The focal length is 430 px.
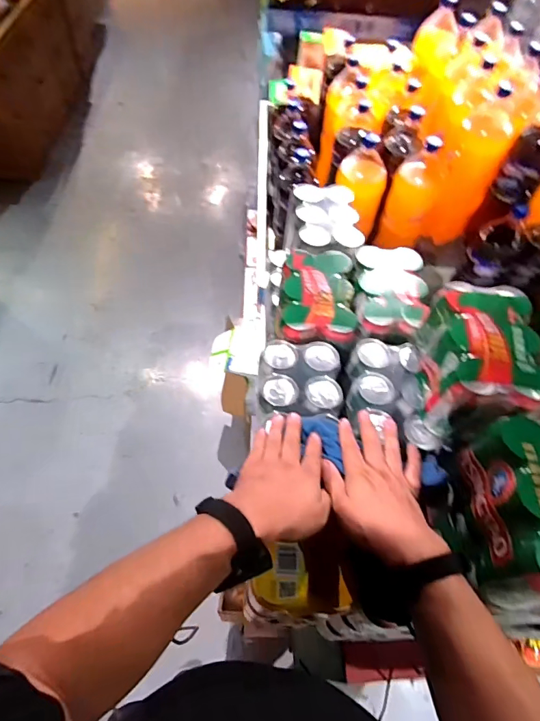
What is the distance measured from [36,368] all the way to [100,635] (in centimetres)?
205.5

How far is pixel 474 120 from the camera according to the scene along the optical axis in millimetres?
1027

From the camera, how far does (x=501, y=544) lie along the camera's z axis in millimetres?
469

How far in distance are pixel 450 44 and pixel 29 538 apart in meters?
2.009

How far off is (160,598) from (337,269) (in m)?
0.624

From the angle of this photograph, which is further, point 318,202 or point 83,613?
point 318,202

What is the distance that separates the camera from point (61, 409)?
6.414ft

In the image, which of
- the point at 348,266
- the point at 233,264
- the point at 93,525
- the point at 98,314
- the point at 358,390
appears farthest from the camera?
the point at 233,264

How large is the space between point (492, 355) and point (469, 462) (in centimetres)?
14.1

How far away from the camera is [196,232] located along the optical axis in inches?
108.51

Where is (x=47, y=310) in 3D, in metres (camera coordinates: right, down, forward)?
(-1.198, -0.263, 2.316)

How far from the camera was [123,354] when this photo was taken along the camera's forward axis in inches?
86.20

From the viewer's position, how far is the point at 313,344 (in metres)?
0.702

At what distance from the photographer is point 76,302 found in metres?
2.445

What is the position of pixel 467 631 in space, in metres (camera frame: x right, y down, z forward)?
(0.182, 0.250, 0.388)

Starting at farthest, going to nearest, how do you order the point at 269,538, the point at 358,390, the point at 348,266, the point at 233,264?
the point at 233,264 > the point at 348,266 > the point at 358,390 > the point at 269,538

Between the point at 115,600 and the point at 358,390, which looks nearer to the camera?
the point at 115,600

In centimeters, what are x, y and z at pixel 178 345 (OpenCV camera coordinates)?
(-47.6, -7.2, 223.3)

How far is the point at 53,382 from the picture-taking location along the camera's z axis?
2047 millimetres

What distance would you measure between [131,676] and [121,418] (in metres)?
1.713

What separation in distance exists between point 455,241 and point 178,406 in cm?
134.9

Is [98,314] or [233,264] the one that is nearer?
[98,314]

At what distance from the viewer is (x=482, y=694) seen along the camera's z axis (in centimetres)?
36.0
